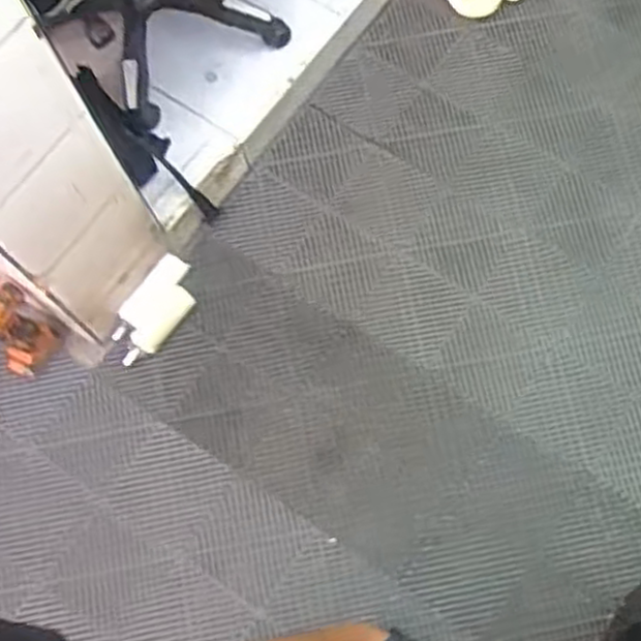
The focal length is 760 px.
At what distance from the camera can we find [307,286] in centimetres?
169.1

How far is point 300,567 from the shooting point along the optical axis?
1.473 m

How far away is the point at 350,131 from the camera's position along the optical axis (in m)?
1.807

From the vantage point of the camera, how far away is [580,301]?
5.241 feet

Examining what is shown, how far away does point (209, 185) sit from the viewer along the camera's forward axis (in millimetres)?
1731

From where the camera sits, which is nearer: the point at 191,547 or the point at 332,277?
the point at 191,547

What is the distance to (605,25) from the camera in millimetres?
1851

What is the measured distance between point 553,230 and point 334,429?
0.655 meters

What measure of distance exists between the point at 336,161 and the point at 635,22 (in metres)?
0.821

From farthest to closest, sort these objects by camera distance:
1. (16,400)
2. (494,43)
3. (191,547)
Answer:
(494,43) > (16,400) > (191,547)

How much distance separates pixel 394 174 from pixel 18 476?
1048mm

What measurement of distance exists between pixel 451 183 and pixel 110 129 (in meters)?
0.750

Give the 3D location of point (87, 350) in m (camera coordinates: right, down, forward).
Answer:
(-0.503, 0.069, 1.693)

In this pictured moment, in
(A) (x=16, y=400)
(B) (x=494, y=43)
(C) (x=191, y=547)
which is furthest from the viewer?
(B) (x=494, y=43)

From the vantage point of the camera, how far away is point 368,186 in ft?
5.765

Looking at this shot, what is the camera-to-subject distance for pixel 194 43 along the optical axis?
1772mm

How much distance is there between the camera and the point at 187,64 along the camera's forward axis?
5.867 feet

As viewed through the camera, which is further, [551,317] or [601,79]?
[601,79]

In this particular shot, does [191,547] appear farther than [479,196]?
No

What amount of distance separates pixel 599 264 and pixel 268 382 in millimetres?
763

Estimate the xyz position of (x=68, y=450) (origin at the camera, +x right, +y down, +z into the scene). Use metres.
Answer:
(-0.524, 0.274, 1.616)

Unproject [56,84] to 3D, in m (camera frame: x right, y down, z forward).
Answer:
(-0.399, -0.357, 1.230)

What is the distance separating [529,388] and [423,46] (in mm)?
876
